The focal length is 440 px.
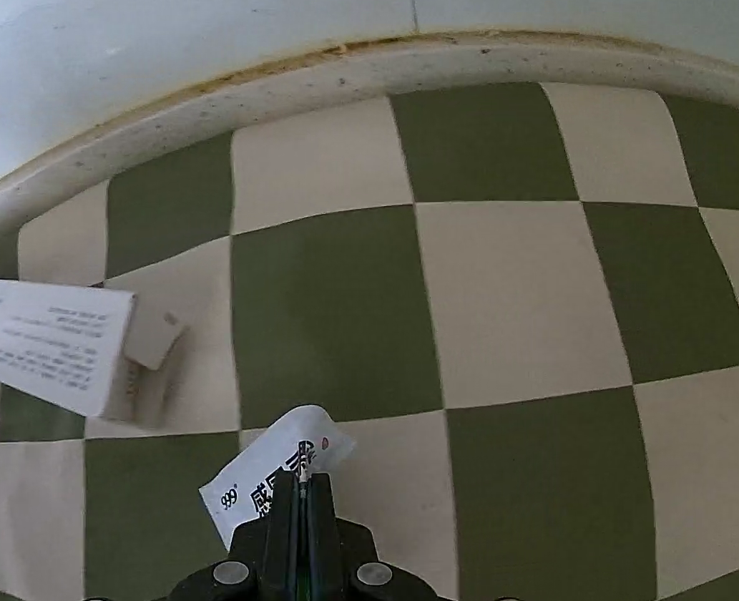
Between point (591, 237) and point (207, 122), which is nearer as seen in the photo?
point (591, 237)

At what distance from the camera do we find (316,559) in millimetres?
77

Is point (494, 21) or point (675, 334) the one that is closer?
point (675, 334)

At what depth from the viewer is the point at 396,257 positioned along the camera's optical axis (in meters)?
0.189

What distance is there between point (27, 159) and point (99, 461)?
205 mm

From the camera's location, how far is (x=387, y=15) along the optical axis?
0.202 metres

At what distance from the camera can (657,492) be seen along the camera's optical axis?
0.134 m

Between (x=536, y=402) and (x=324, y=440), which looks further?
(x=536, y=402)

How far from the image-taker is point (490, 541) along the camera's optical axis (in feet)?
0.444

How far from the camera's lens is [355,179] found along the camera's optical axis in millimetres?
208

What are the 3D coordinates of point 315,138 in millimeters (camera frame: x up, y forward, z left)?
(87, 223, 26)

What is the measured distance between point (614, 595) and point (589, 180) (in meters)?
0.186

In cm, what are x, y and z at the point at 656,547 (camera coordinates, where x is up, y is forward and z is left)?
(-8.8, 12.4, -11.7)

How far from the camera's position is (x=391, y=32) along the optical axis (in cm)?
21.1

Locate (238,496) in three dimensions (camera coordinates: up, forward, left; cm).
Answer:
(-6.3, 12.6, 4.1)

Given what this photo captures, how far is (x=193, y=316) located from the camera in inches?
7.36

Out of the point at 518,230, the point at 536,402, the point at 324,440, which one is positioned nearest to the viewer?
the point at 324,440

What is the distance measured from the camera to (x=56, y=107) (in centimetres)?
19.3

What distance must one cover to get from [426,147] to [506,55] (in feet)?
0.273

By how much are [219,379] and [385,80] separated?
0.180 m

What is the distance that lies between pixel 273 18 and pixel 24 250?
0.210 m

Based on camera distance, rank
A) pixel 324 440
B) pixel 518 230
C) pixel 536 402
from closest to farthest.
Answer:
pixel 324 440 → pixel 536 402 → pixel 518 230

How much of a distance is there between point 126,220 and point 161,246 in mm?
36
